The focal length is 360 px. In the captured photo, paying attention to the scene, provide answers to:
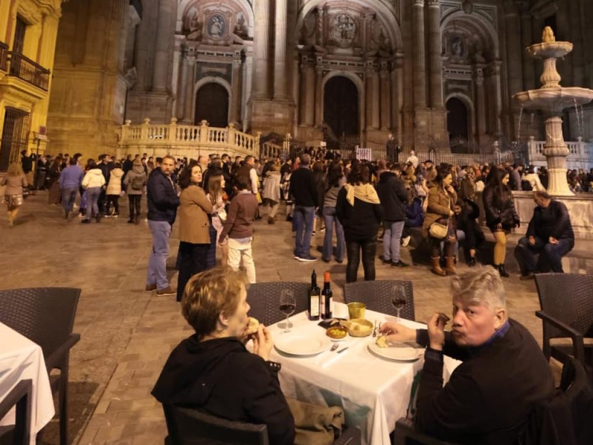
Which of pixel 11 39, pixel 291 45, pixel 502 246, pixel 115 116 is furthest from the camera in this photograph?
pixel 291 45

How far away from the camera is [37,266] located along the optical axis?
5841 mm

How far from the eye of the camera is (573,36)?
21.0m

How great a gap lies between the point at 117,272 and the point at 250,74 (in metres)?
21.7

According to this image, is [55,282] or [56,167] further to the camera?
[56,167]

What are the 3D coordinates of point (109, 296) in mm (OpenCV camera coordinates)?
(-2326, 930, 4611)

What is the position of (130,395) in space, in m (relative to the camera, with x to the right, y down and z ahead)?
(-1.17, 1.22, 2.59)

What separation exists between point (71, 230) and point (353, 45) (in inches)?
906

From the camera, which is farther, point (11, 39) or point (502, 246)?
point (11, 39)

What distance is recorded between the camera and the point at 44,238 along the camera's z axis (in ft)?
25.2

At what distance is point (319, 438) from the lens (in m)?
1.44

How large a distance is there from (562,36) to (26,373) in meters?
30.1

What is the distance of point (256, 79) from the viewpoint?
65.1 ft

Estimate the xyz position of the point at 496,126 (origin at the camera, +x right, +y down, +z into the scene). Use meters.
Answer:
(14.50, -6.92, 25.02)

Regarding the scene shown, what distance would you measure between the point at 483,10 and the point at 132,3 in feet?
77.0

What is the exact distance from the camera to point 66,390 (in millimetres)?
2167

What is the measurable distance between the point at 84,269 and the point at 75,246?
1701 millimetres

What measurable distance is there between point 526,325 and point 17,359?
4.30 metres

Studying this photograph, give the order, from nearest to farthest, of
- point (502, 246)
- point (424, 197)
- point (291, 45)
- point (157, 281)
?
point (157, 281), point (502, 246), point (424, 197), point (291, 45)

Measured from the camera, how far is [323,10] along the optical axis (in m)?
24.4

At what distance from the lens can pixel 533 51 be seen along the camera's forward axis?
7953mm

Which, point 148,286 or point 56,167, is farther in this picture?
point 56,167

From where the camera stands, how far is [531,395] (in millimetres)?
1244
